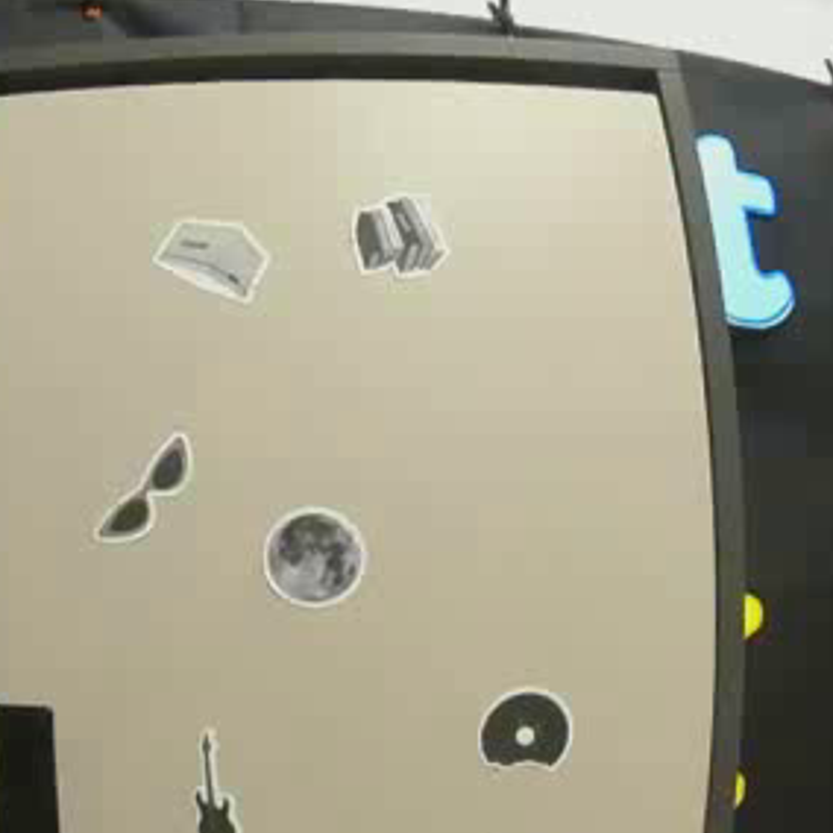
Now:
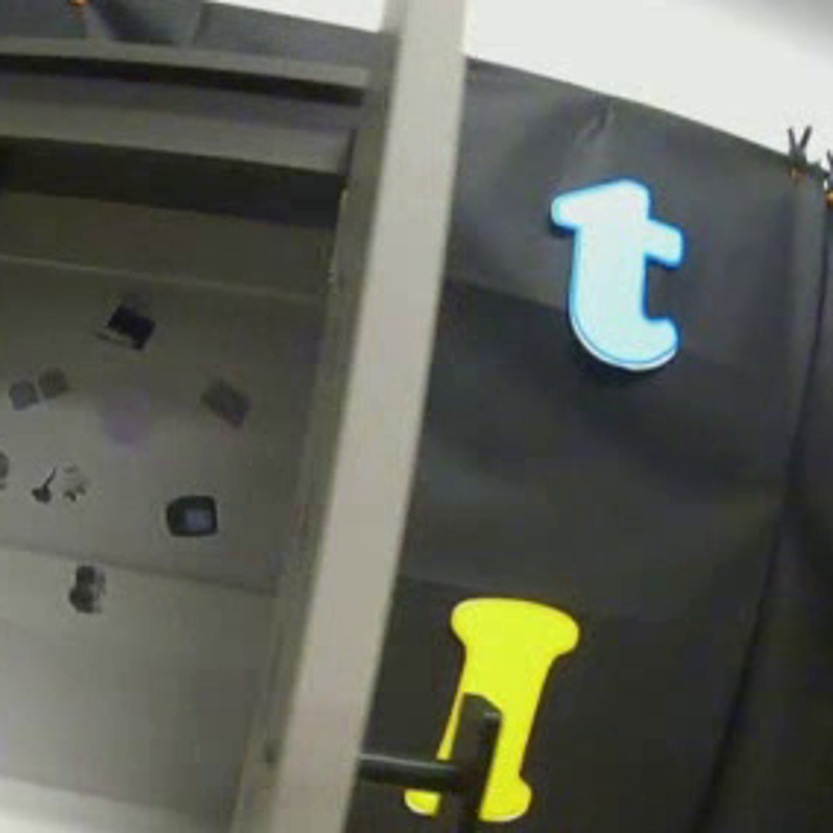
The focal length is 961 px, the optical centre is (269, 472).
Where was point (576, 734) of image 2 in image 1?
[780, 706]
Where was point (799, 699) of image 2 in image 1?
out of view
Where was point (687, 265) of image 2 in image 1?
[780, 212]
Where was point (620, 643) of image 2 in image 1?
[800, 608]
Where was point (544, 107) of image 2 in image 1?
[609, 69]
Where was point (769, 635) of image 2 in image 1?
out of view
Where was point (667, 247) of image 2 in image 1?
[760, 197]
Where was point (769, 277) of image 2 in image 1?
out of view
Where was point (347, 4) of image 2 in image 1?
out of view
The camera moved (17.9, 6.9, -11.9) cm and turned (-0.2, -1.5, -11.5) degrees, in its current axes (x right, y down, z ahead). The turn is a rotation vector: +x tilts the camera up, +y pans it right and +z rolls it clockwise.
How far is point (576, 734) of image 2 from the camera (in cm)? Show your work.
Same point in image 1: (780, 706)
Lens distortion: too large to triangulate
Depth ≈ 110.7 cm
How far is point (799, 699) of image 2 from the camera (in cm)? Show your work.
Same point in image 1: out of view, so can't triangulate
Depth ≈ 105.8 cm
